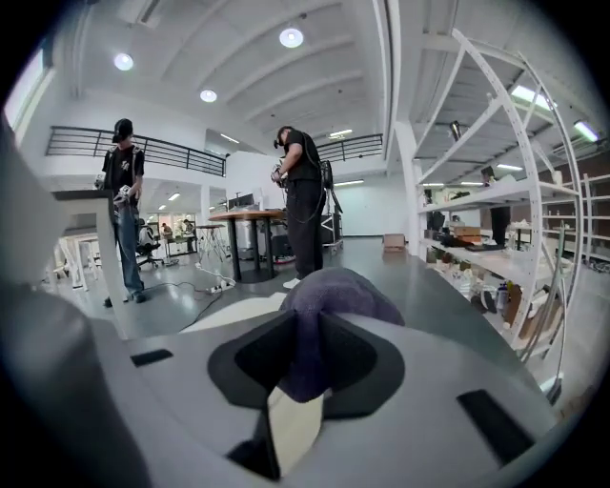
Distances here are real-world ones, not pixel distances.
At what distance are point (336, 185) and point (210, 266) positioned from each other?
17.095 feet

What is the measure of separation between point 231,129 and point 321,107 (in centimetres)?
395.5

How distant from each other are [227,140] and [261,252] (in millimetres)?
6548

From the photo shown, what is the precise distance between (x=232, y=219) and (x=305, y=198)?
35.16 inches

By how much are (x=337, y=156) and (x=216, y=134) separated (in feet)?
17.625

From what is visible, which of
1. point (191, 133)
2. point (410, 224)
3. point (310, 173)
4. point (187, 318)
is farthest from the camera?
point (191, 133)

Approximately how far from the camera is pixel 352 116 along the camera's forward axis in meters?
5.101

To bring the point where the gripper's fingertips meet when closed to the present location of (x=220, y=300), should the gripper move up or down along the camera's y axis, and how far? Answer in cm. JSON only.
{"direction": "down", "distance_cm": 46.9}

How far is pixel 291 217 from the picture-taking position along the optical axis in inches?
49.46

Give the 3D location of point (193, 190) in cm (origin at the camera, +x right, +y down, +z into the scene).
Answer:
(-432.3, -189.1, 452.6)

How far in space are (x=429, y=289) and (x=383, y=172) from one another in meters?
5.088

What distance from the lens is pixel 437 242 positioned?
4.322 feet

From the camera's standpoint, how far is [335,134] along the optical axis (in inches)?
246.94

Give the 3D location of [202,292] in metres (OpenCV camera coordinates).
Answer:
(-1.032, 0.524, 1.196)

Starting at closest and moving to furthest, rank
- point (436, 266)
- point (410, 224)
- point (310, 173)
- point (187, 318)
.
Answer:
point (187, 318) → point (310, 173) → point (436, 266) → point (410, 224)

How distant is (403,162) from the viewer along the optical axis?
2021 mm

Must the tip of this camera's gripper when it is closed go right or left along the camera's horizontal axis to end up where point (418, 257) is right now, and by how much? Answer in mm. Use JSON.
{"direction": "right", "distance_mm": 1789}

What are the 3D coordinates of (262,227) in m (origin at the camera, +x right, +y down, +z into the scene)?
(-0.737, -0.202, 2.340)

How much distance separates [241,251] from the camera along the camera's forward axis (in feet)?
8.726

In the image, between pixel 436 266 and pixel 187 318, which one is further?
pixel 436 266

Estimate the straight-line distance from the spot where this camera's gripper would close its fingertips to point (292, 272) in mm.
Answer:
1789

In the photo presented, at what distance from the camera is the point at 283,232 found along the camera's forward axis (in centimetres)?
231.0

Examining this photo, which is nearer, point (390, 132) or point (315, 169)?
point (315, 169)

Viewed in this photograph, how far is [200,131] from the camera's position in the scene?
4.077 m

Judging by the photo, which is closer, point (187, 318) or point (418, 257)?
point (187, 318)

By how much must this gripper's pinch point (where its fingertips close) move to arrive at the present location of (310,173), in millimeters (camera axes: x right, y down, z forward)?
(38, -619, 1071)

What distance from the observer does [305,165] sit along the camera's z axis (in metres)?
1.184
